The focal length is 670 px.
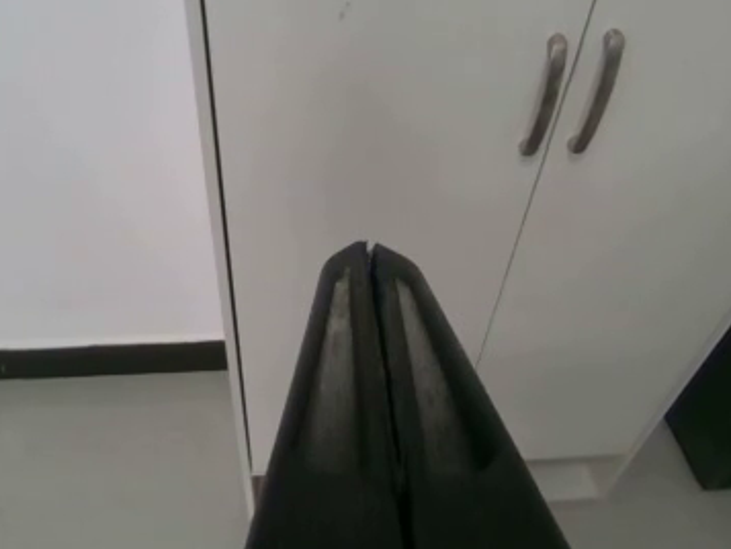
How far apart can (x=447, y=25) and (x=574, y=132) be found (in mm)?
133

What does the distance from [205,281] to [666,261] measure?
56.4 cm

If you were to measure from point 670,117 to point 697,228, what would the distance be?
0.430 feet

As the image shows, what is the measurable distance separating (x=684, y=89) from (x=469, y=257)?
19.2 cm

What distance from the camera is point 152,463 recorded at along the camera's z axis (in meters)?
0.932

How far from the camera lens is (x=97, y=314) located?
3.058 ft

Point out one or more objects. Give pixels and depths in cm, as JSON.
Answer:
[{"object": "white cabinet", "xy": [484, 162], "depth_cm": 49.1}]

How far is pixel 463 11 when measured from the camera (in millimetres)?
403

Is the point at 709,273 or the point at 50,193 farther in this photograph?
the point at 50,193

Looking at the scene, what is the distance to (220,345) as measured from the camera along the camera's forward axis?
1002 millimetres

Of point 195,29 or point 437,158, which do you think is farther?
point 437,158

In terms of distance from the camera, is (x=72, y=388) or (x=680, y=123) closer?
(x=680, y=123)

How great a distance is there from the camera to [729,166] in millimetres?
539

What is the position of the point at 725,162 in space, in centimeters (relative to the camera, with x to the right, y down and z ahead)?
(27.1, -8.4, 53.4)

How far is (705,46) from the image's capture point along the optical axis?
0.456 m

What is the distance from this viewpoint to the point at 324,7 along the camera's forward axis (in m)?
0.383

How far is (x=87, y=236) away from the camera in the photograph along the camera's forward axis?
2.722 feet

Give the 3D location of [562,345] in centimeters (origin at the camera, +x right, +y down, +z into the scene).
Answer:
(19.1, 6.9, 67.7)
